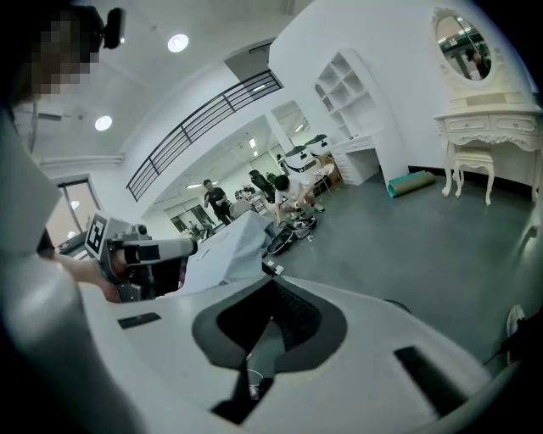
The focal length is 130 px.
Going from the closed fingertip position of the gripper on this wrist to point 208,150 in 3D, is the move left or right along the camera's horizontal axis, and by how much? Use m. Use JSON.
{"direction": "left", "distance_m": 1.778}

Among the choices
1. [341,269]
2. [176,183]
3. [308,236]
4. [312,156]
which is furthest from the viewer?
[176,183]

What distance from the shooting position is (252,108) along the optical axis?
2.804 m

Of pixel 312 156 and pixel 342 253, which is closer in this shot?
pixel 342 253

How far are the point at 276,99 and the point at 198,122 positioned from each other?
224.8 cm

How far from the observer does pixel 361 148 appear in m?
1.371

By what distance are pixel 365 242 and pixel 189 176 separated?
5062 mm

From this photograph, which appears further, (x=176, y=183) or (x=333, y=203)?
(x=176, y=183)

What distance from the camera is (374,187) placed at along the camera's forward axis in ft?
5.155

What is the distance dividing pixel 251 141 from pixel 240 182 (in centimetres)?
275.9

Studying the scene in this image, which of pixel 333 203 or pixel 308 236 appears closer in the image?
pixel 308 236

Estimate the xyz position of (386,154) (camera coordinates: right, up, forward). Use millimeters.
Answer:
(1372, 711, 1187)

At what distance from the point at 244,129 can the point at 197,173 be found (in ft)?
7.933

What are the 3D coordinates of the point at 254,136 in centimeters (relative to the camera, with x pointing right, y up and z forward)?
(-73.1, 281.0, 425.1)

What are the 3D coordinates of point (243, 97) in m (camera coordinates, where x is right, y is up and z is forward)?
(-0.866, 3.212, 2.814)

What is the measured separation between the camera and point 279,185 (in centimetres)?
176.1

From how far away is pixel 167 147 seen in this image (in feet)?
9.667

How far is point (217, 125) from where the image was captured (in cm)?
289.1

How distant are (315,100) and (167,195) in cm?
544.2

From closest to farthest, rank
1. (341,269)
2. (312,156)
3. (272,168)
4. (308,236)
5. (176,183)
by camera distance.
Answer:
(341,269) → (308,236) → (312,156) → (176,183) → (272,168)

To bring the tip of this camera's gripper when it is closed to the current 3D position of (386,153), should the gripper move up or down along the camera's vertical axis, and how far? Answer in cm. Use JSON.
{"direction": "up", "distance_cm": 78.4}

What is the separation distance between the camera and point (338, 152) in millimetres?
1872

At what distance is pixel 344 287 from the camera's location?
0.797 meters

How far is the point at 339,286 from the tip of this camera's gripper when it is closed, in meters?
1.017

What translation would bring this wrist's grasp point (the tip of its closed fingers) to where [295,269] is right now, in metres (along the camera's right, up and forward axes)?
(0.229, -0.536, 1.137)

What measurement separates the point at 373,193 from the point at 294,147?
67.14 inches

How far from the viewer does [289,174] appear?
2712mm
